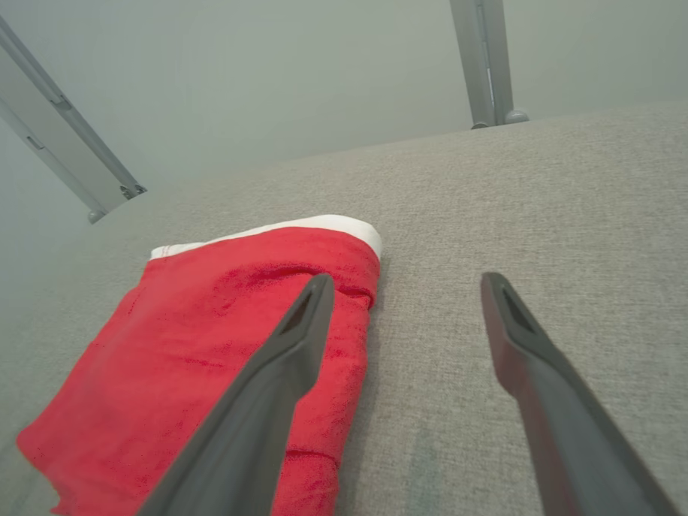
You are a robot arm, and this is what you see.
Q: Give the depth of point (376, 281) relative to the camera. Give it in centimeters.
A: It's about 20.2 centimeters away.
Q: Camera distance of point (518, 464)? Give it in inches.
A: Approximately 5.0 inches.
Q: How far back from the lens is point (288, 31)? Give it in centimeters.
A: Point (288, 31) sits about 60.4 centimeters away.
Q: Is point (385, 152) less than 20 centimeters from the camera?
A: no
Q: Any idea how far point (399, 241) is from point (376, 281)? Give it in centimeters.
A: 4.5 centimeters or so.
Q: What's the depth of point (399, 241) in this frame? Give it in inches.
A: The depth is 9.3 inches.
